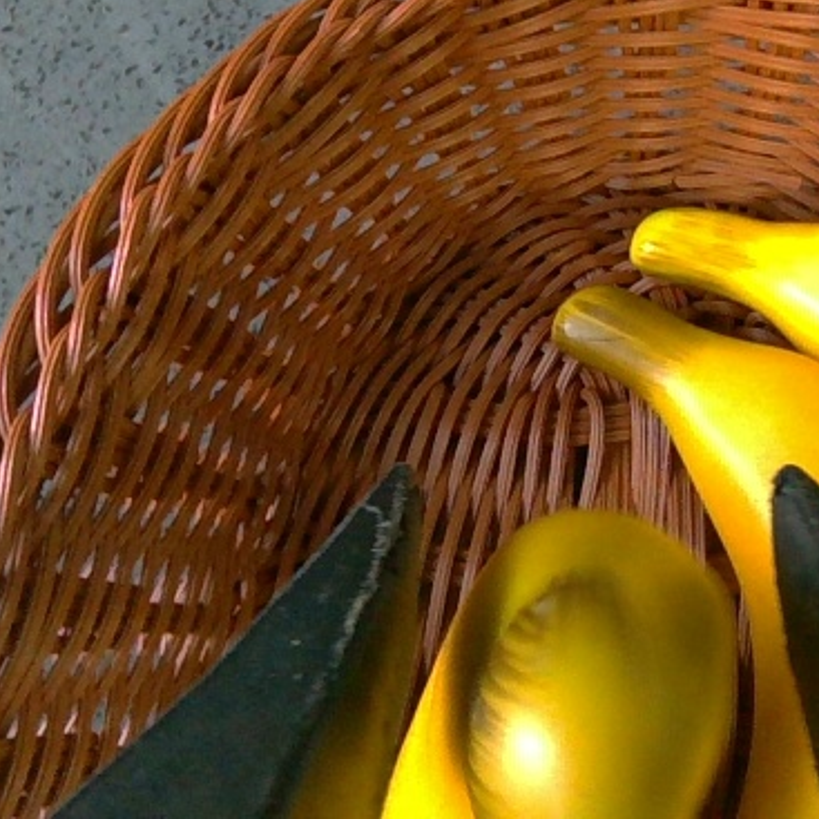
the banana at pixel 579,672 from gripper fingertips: 0.02 meters
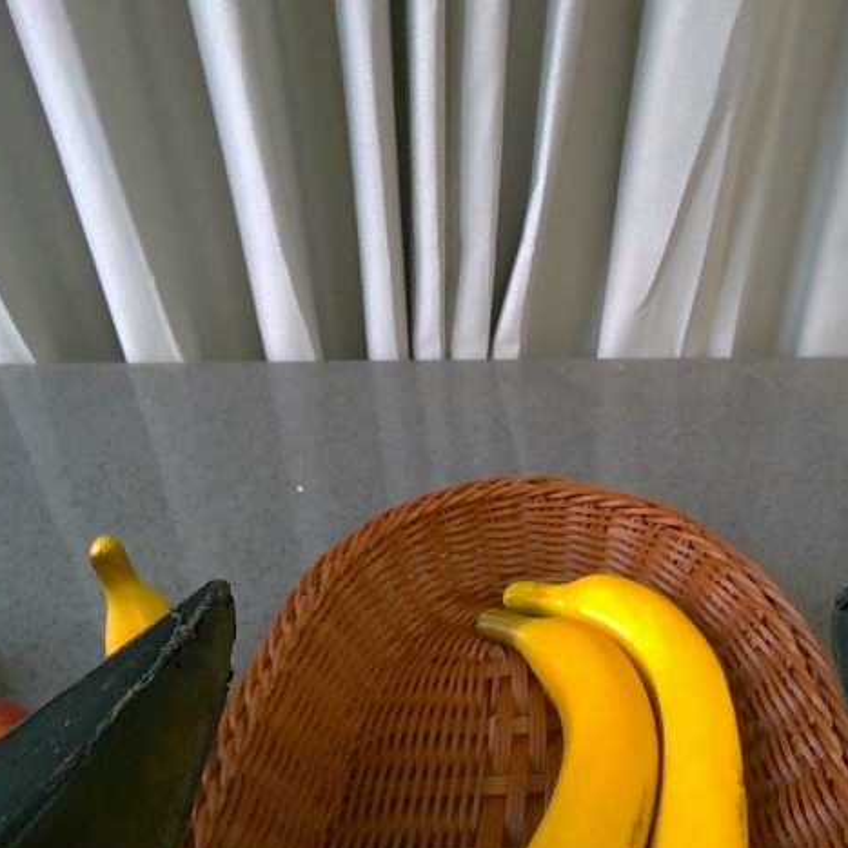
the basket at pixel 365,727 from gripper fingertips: 0.27 meters
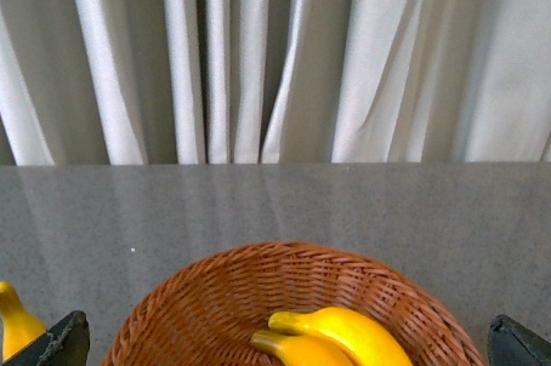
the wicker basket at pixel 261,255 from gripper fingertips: 0.30 meters
